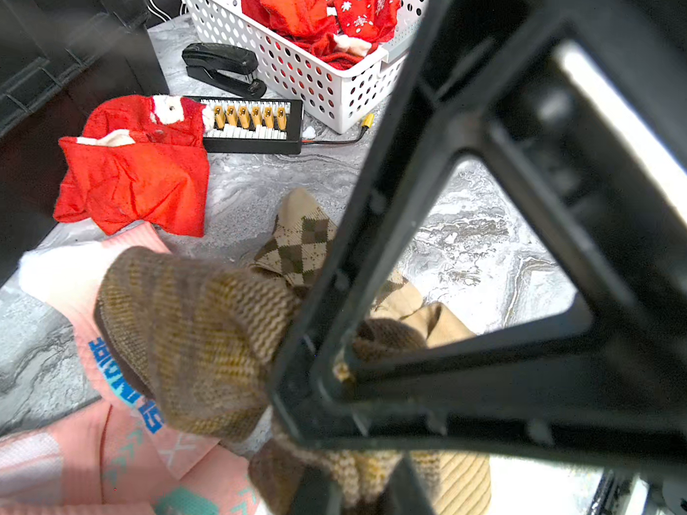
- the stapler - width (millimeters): 52
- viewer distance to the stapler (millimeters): 403
